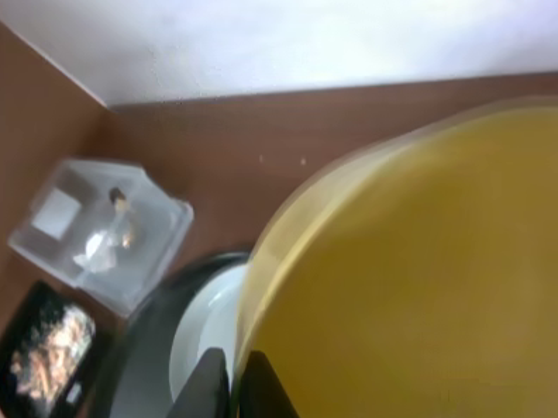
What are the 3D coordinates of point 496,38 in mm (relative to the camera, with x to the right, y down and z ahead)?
(211, -167, 469)

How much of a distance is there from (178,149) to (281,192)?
0.30m

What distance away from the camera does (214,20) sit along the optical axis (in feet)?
2.09

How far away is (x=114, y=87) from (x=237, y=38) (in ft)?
1.61

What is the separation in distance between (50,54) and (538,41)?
97.5 cm

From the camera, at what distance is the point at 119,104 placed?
110.8 centimetres

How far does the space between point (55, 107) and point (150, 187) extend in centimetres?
58.8

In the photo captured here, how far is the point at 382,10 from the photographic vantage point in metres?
0.50

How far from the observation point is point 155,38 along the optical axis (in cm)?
74.9

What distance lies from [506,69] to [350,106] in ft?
0.61

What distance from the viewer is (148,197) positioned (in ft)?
2.21

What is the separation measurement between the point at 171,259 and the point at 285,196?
0.648 feet

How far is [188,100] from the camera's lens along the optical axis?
903mm

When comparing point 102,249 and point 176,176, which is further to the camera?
point 176,176

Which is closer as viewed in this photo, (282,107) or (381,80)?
(381,80)

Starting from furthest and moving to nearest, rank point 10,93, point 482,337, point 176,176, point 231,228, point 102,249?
point 10,93 → point 176,176 → point 102,249 → point 231,228 → point 482,337

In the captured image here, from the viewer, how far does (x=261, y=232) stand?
587 millimetres

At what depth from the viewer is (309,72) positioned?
0.65 meters

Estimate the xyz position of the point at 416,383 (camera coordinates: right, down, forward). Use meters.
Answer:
(0.035, 0.046, 0.124)

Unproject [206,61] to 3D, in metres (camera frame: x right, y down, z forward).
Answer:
(-0.121, -0.245, 0.745)

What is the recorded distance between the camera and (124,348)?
60.4 centimetres

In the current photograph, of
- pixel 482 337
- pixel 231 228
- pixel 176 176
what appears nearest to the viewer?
pixel 482 337

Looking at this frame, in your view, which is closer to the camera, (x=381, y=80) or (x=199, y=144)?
(x=381, y=80)
